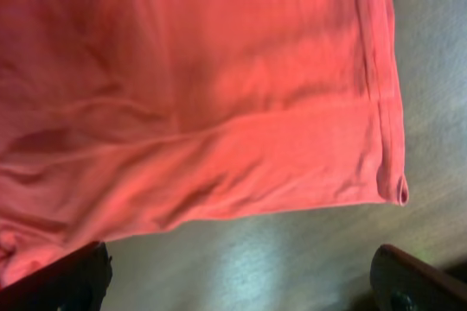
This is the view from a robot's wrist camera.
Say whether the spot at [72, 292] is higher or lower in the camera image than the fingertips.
lower
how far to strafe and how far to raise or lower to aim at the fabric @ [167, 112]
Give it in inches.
2.6 inches to the left; 0.1 inches up
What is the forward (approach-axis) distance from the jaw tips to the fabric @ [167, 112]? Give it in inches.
6.7 inches
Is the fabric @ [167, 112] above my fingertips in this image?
yes
